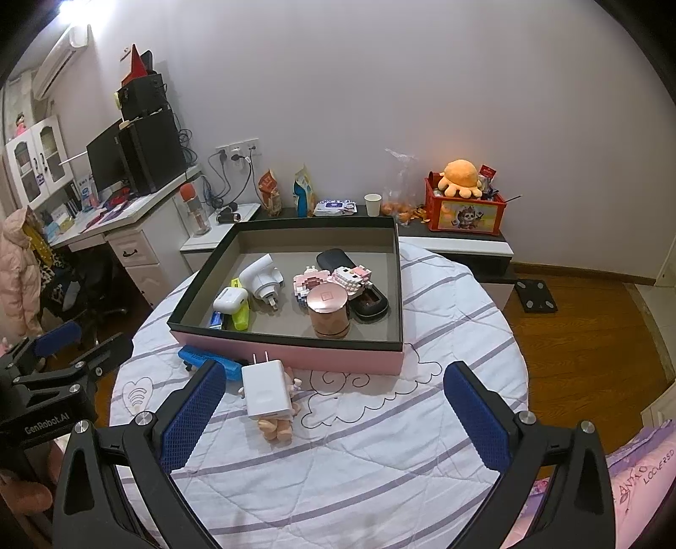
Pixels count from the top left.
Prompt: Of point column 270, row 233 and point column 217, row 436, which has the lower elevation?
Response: It's point column 217, row 436.

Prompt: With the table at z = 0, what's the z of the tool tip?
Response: The tips are 14.1 centimeters up.

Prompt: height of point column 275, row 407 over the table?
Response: Its height is 4.8 centimeters.

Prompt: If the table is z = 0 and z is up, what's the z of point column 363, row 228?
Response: Its height is 3.7 centimeters.

